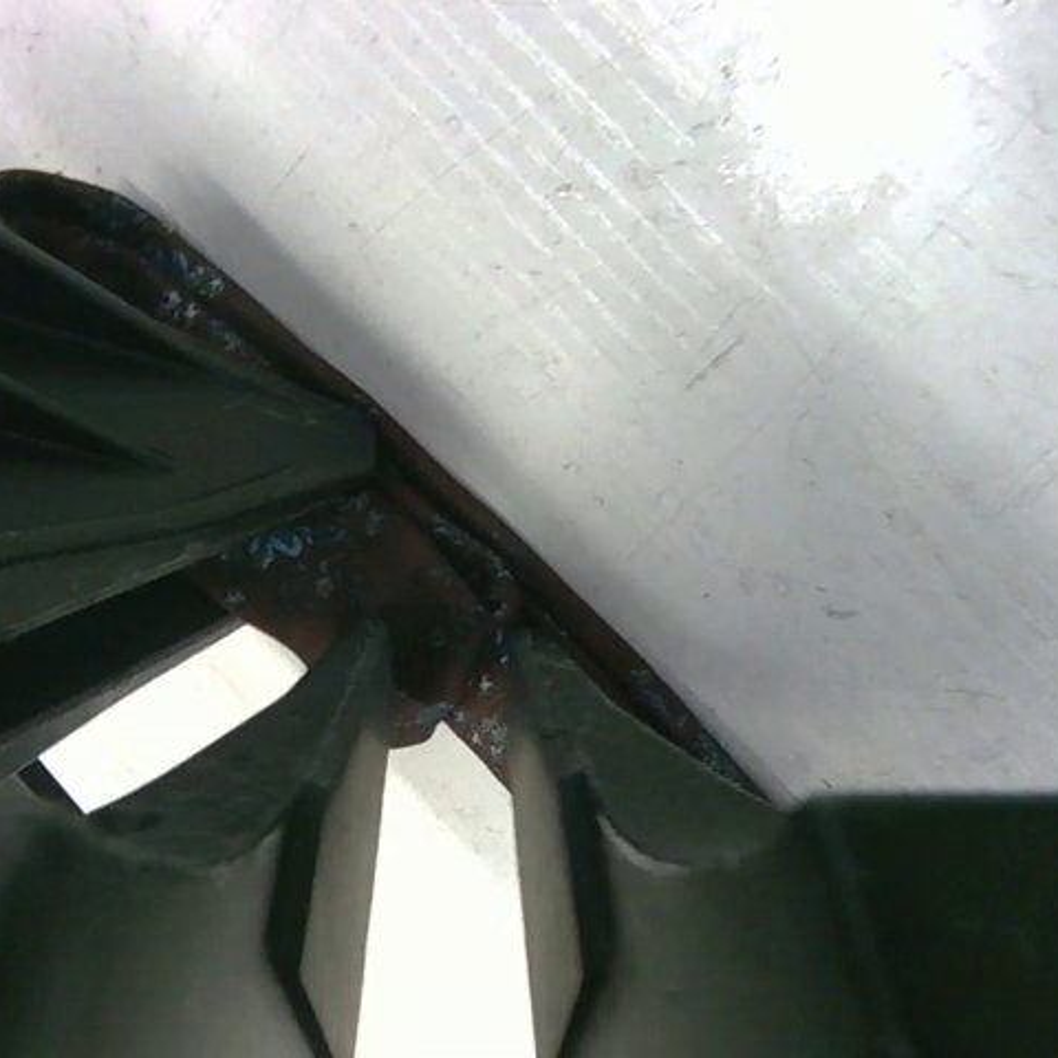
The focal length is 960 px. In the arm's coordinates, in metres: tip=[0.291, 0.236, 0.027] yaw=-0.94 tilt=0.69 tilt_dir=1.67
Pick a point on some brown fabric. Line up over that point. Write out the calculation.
Brown fabric: pixel (404, 556)
Spot straight below the gripper: (452, 638)
Gap right in the image ≈ -0.010 m
Gap up in the image ≈ 0.011 m
Image right, in the arm's axes = (cos(yaw), sin(yaw)) = (cos(-0.94), sin(-0.94)) = (0.590, -0.808)
Image up, in the arm's axes = (-sin(yaw), cos(yaw)) = (0.808, 0.590)
Move = gap right × image right + gap up × image up = -0.010 × (0.590, -0.808) + 0.011 × (0.808, 0.590) = (0.003, 0.015) m
Target = tip + move = (0.291, 0.236) + (0.003, 0.015) = (0.294, 0.251) m
Length of the move = √(0.003² + 0.015²) = 0.015 m
Lined up before moving (within 0.02 m)? 0.015 < 0.02, so yes
